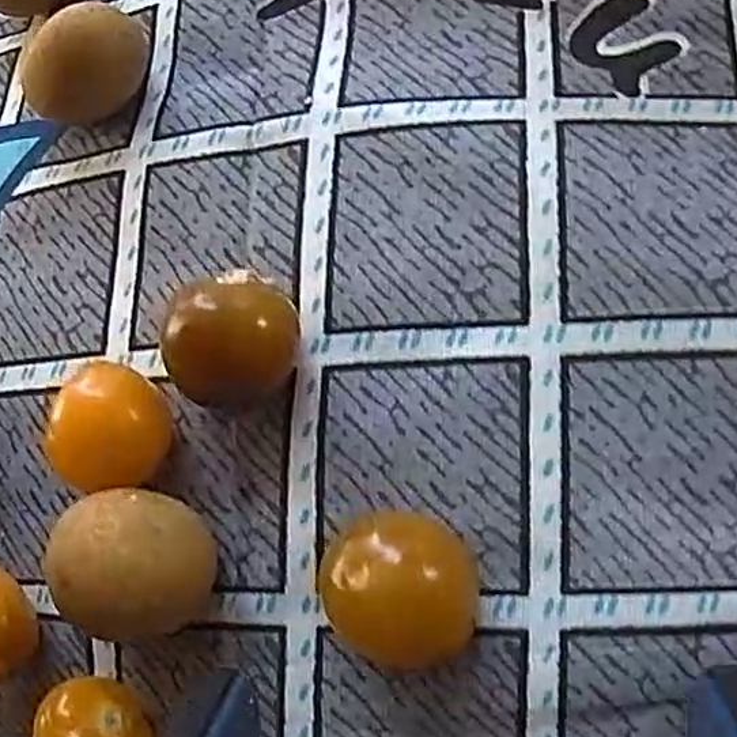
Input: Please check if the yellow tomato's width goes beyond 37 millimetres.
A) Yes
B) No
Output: B
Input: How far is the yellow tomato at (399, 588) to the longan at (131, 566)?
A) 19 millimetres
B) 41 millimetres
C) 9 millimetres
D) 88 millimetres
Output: B
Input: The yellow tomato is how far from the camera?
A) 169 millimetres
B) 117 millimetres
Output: B
